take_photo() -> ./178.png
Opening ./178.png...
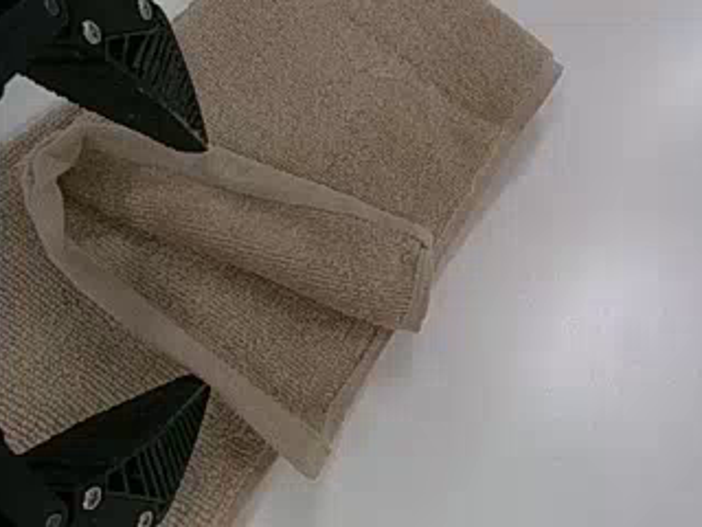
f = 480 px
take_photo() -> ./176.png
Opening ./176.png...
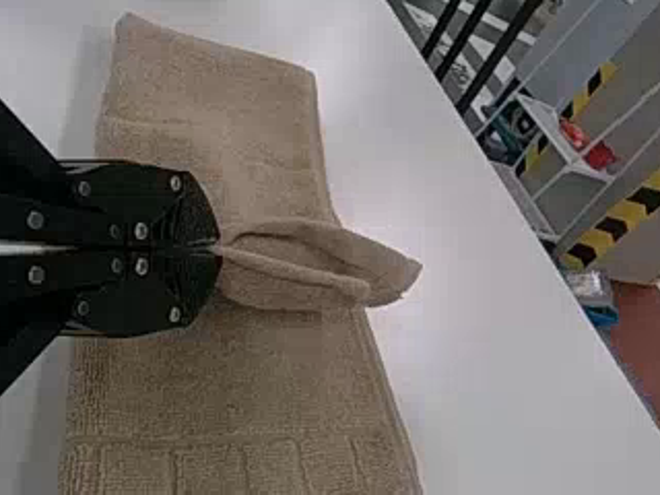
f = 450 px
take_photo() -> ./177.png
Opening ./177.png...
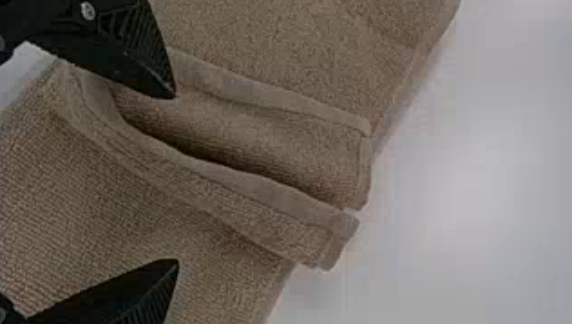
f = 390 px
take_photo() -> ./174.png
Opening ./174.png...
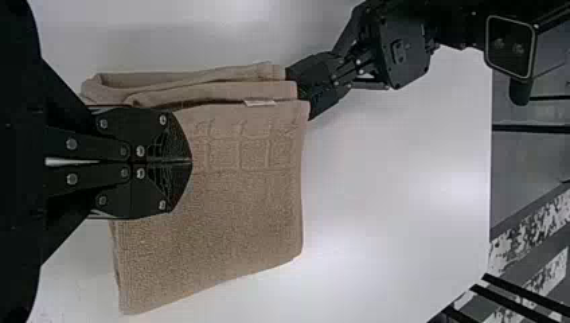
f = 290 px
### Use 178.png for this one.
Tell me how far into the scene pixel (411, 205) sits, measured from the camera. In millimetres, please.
About 237 mm from the camera.

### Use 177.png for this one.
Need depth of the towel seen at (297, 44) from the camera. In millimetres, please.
It's about 248 mm away.

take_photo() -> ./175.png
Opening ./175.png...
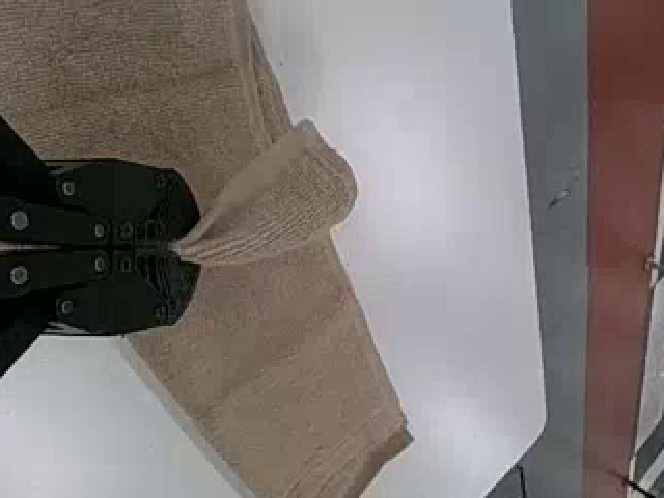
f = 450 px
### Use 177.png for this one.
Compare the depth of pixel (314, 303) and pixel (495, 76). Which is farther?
That would be pixel (495, 76).

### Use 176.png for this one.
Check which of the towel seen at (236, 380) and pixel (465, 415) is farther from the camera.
Pixel (465, 415) sits farther back.

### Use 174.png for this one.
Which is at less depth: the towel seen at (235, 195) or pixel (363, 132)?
The towel seen at (235, 195), it seems.

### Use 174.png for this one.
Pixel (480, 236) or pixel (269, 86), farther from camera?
Pixel (480, 236).

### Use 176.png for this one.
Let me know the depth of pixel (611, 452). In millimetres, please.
Pixel (611, 452) sits about 312 mm away.

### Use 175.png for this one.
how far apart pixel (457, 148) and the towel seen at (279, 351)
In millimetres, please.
Roughly 249 mm.

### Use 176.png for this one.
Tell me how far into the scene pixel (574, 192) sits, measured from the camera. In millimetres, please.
Looks like 2101 mm.

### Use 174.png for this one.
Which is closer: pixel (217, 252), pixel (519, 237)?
It's pixel (217, 252).

